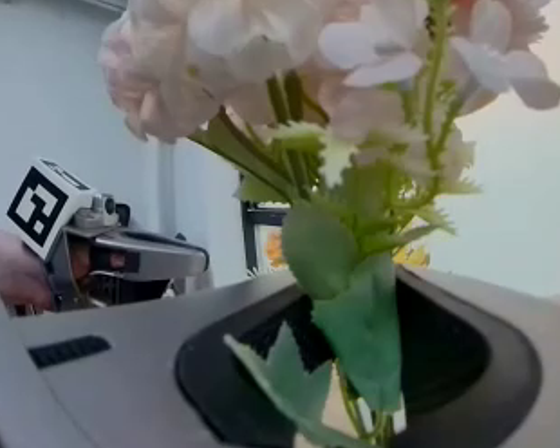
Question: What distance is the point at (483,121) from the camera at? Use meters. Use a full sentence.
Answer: The point at (483,121) is at a depth of 0.780 meters.

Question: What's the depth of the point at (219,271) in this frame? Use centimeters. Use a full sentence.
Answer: The camera is separated from the point at (219,271) by 202.4 centimeters.

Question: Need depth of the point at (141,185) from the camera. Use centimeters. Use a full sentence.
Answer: Looking through the camera, the point at (141,185) is about 261.2 centimeters away.

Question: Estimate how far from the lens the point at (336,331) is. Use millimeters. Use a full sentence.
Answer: The point at (336,331) has a depth from the camera of 91 millimeters.

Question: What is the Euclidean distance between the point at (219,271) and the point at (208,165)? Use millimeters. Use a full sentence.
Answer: The vector from the point at (219,271) to the point at (208,165) has a length of 735 millimeters.

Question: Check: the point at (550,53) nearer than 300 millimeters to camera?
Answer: No

